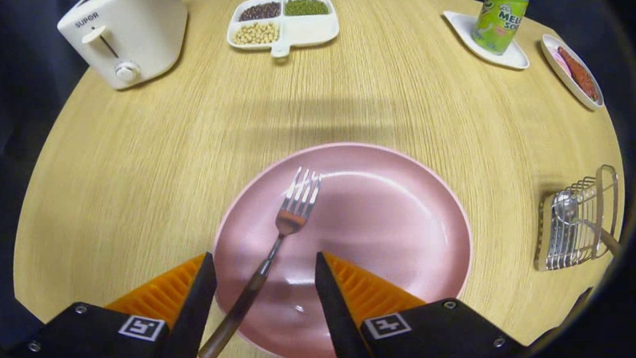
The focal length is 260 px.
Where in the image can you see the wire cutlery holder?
(579, 221)

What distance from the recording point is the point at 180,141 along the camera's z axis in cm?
25.9

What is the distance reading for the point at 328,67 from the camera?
29.4cm

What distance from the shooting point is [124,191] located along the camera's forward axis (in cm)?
23.6

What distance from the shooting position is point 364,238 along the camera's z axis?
0.700 feet

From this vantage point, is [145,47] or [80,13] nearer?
[80,13]

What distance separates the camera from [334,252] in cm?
21.0

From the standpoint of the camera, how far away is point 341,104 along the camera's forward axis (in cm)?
27.1

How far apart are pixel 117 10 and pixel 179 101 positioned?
160 millimetres

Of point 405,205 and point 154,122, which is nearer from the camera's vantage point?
point 405,205

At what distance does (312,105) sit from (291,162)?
0.09m

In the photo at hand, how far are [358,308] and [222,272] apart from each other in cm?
12.9

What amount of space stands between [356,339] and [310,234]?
144mm

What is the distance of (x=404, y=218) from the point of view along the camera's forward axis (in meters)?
0.22

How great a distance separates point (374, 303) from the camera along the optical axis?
0.321ft

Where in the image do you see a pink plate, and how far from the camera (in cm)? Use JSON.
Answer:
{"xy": [402, 215], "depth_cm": 21.8}

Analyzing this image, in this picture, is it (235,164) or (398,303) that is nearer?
(398,303)

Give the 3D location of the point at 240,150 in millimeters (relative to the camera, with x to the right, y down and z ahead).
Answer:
(-77, -32, 253)

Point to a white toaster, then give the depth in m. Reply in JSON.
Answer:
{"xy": [126, 27], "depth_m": 0.187}

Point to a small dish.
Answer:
[574, 73]

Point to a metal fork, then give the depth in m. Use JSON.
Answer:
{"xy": [271, 254], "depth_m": 0.197}

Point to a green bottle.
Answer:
[501,10]

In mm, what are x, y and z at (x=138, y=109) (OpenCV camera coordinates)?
(-238, -105, 281)
